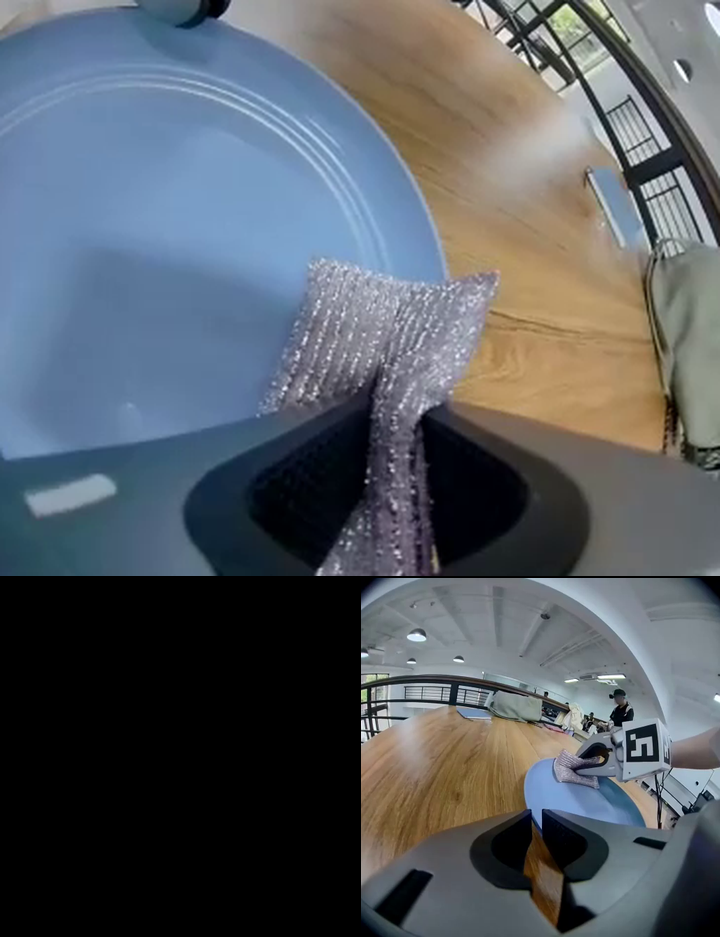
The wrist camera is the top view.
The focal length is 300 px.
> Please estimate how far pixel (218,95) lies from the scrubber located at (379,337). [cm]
~13.5cm
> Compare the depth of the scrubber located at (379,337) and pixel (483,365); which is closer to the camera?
the scrubber located at (379,337)
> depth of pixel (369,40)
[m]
~0.206m
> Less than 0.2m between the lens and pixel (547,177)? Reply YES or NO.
NO
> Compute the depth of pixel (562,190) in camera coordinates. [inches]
~12.0in
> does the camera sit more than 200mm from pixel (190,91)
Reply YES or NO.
NO
